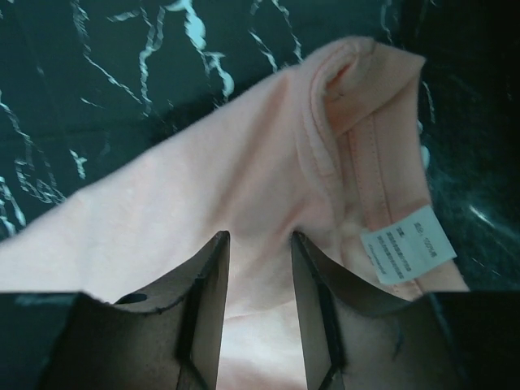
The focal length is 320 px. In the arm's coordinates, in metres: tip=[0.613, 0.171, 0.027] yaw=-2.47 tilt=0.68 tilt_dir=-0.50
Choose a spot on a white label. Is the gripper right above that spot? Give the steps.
White label: at (409, 248)
Going straight down, the gripper lands at: (263, 235)
Error right in the image ≈ 0.066 m
Error up in the image ≈ 0.000 m
Image right, in the arm's axes = (cos(yaw), sin(yaw)) = (cos(-2.47), sin(-2.47)) = (-0.783, -0.622)
Image up, in the arm's axes = (-sin(yaw), cos(yaw)) = (0.622, -0.783)
Move = error right × image right + error up × image up = 0.066 × (-0.783, -0.622) + 0.000 × (0.622, -0.783) = (-0.052, -0.041) m
New position = tip + move = (0.613, 0.171) + (-0.052, -0.041) = (0.561, 0.130) m
Distance to move = √((-0.052)² + (-0.041)²) = 0.066 m
Lined up (within 0.02 m)? 0.066 ≥ 0.02, so no
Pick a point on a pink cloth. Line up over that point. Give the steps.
Pink cloth: at (313, 153)
Going straight down, the gripper lands at: (263, 235)
Error right in the image ≈ 0.025 m
Error up in the image ≈ 0.041 m
Image right, in the arm's axes = (cos(yaw), sin(yaw)) = (cos(-2.47), sin(-2.47)) = (-0.783, -0.622)
Image up, in the arm's axes = (-sin(yaw), cos(yaw)) = (0.622, -0.783)
Move = error right × image right + error up × image up = 0.025 × (-0.783, -0.622) + 0.041 × (0.622, -0.783) = (0.006, -0.048) m
New position = tip + move = (0.613, 0.171) + (0.006, -0.048) = (0.619, 0.123) m
Distance to move = √(0.006² + (-0.048)²) = 0.048 m
Lined up before moving (within 0.02 m)? 0.048 ≥ 0.02, so no
